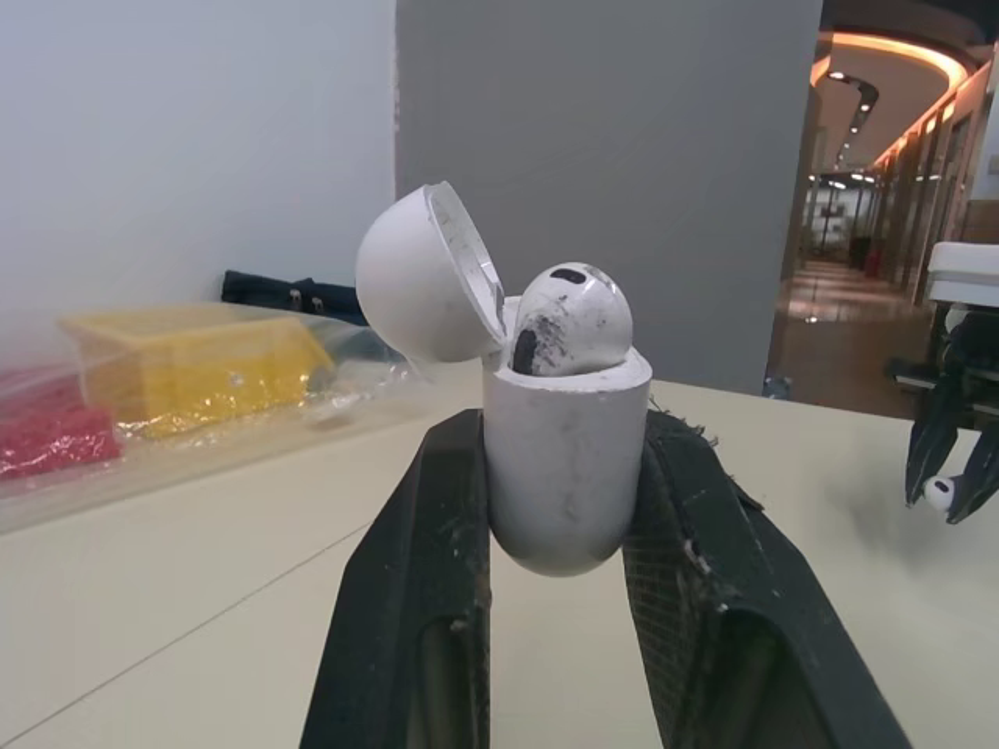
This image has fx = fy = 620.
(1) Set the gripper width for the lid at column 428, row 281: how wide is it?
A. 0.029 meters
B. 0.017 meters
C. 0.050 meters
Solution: B
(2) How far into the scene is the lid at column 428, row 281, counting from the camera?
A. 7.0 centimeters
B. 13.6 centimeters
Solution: A
